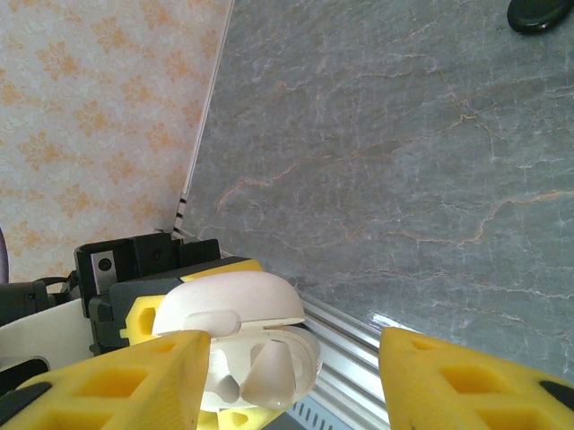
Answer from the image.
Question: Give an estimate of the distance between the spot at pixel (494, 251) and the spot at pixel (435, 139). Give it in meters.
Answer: 0.127

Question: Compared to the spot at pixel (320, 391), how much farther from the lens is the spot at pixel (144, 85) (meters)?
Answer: 0.211

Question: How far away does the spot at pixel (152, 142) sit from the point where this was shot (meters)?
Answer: 0.671

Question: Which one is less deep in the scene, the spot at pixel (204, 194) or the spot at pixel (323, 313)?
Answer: spot at pixel (323, 313)

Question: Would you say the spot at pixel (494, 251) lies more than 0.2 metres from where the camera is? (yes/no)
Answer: yes

